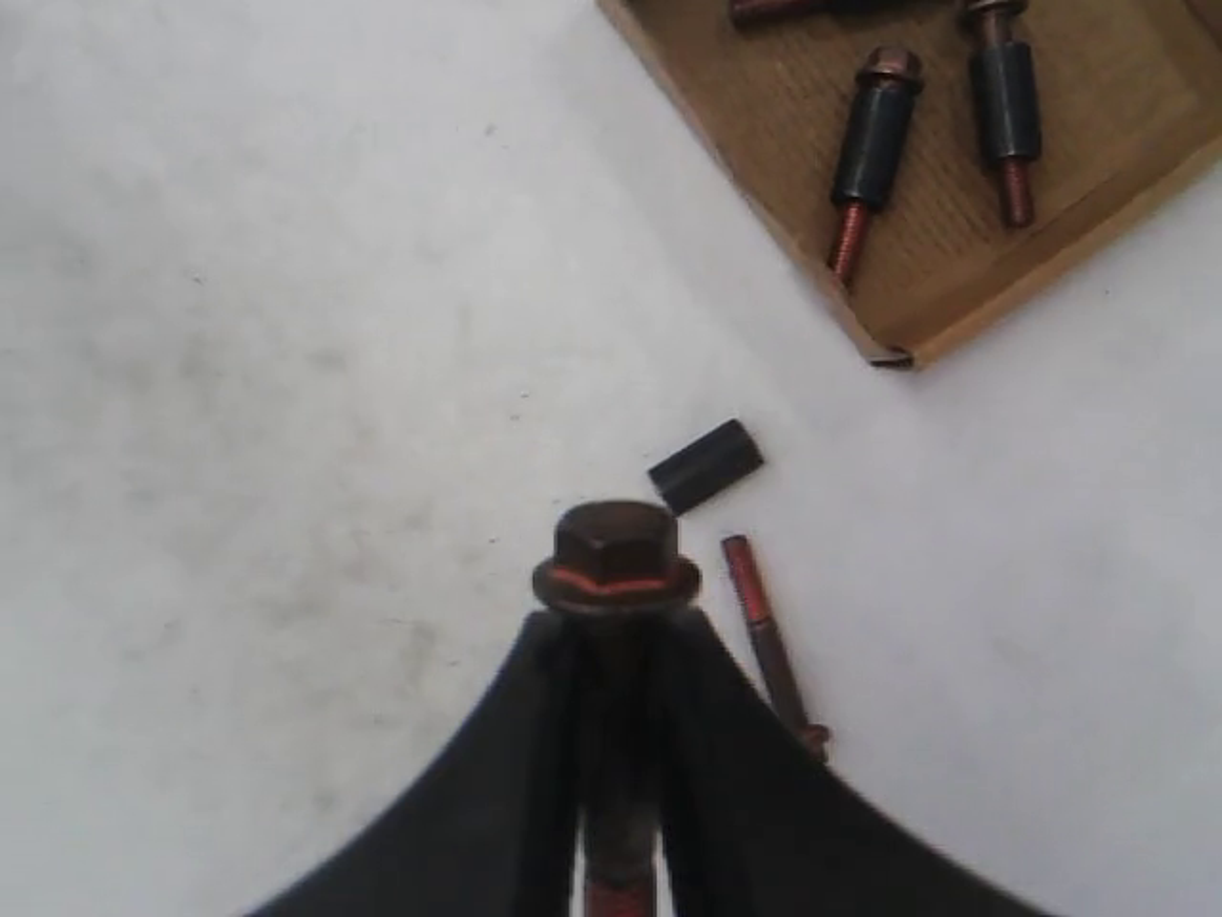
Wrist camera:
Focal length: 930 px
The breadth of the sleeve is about 17 mm.
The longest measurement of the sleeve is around 34 mm.
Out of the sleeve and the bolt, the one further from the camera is the sleeve.
